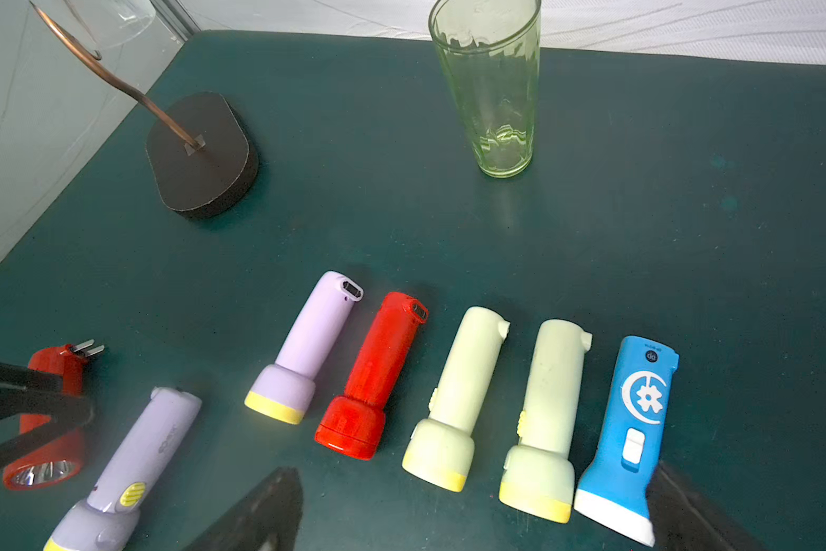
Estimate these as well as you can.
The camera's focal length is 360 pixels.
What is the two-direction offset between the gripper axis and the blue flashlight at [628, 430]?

right: 10.2 centimeters, down: 9.0 centimeters

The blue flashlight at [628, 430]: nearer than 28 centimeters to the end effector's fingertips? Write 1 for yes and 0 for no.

1

